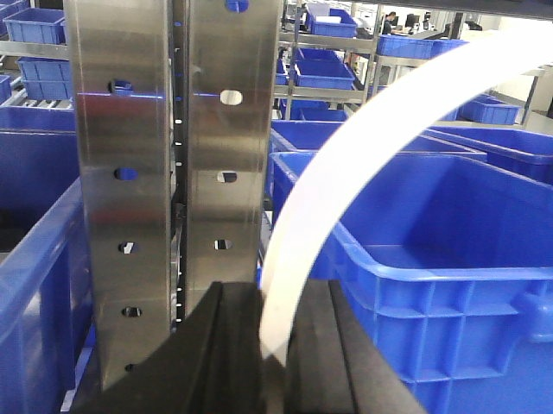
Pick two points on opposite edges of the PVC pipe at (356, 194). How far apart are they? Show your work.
True size ≈ 7.3 cm
Endpoints: (264, 298), (502, 32)
Size in pixels = √((502 − 264)² + (298 − 32)²) = 357 px
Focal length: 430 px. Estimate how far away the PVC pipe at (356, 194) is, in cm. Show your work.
Distance = focal length × true size ÷ size in pixels = 430 × 7.3 ÷ 357 = 8.8 cm
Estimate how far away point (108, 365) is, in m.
0.295
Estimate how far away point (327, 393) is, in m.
0.072
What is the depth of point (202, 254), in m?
0.275
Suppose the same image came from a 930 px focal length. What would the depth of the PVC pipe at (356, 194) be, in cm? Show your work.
Distance = focal length × true size ÷ size in pixels = 930 × 7.3 ÷ 357 = 19.0 cm
